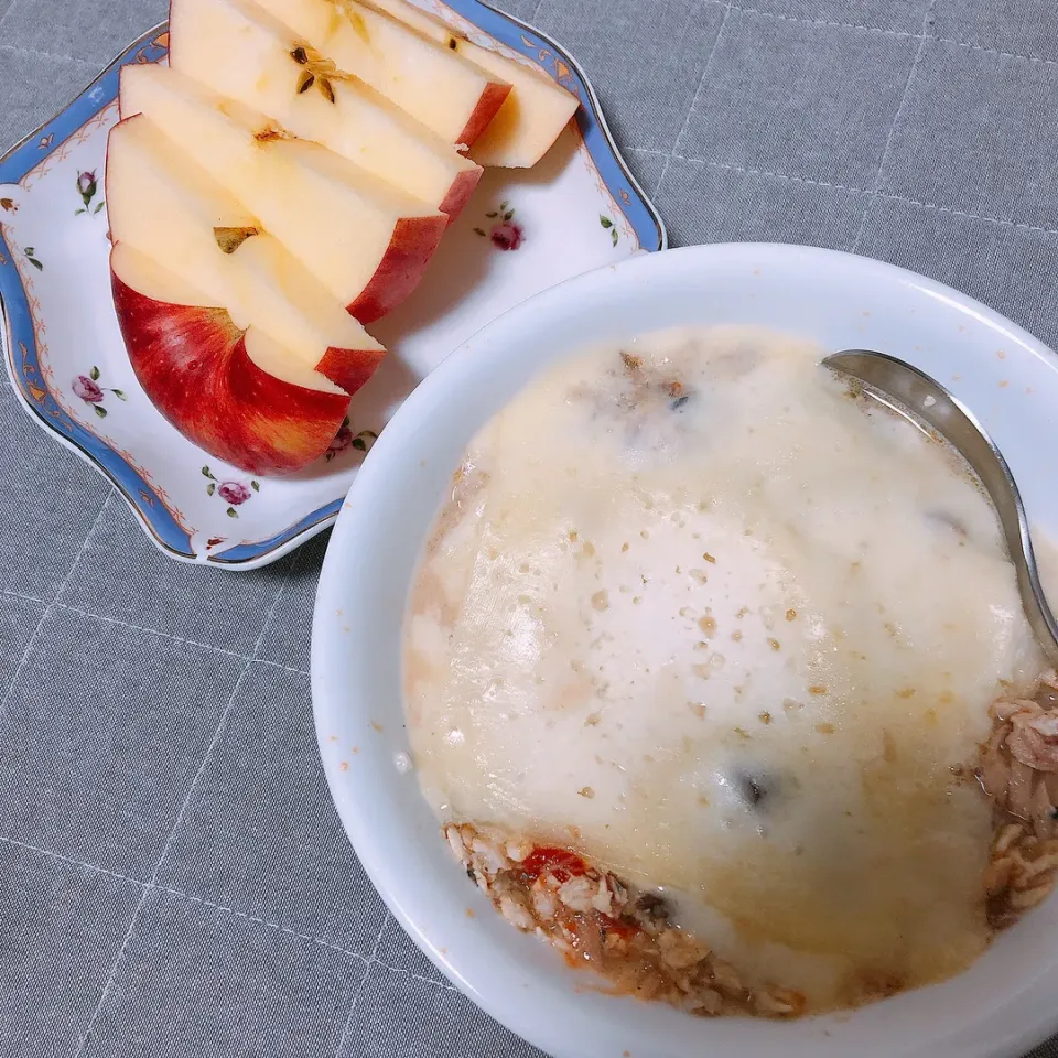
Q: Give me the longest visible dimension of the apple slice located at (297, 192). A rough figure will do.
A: Roughly 3 in.
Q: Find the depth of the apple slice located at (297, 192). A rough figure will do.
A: Roughly 10 in.
